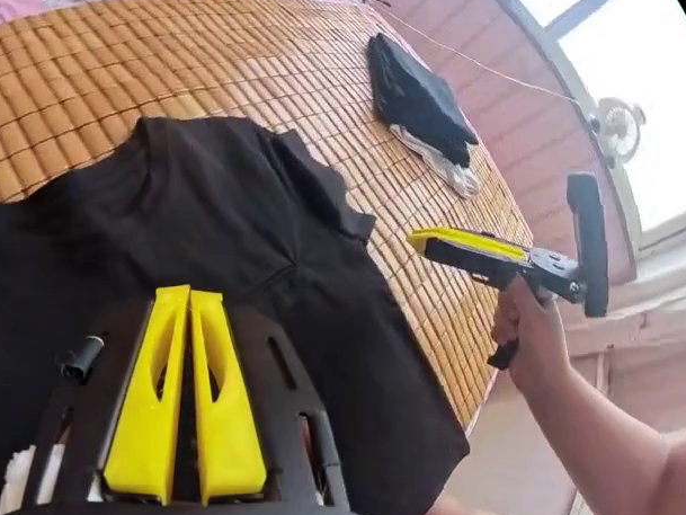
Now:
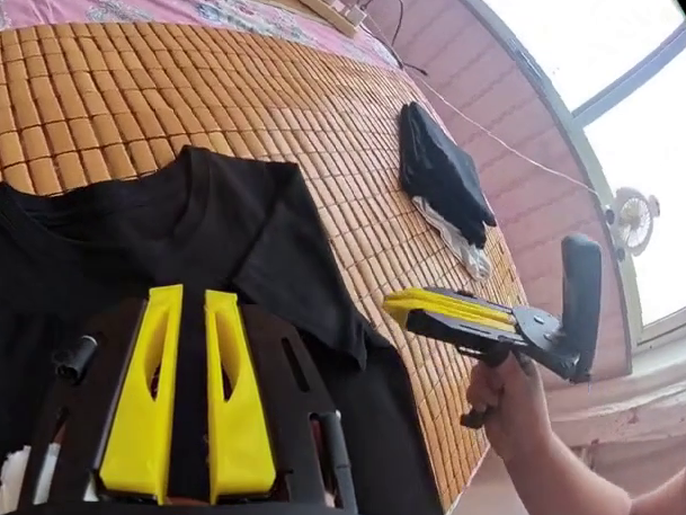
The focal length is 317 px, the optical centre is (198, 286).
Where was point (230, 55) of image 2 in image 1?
[188, 17]
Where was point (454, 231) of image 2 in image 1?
[436, 153]
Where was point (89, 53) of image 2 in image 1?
[50, 42]
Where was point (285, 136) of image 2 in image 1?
[253, 86]
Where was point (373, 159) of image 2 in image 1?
[344, 94]
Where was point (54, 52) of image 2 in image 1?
[16, 48]
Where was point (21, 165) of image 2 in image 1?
[4, 161]
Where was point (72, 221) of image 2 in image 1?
[62, 202]
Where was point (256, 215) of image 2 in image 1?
[234, 166]
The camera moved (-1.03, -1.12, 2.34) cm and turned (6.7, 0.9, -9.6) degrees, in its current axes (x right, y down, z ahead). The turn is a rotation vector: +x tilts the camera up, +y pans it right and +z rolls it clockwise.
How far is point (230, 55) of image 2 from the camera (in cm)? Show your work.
Same point in image 1: (188, 17)
Lens distortion: too large to triangulate
Depth ≈ 51.2 cm
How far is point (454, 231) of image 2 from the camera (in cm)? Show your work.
Same point in image 1: (436, 153)
Lens distortion: too large to triangulate
Depth ≈ 59.6 cm
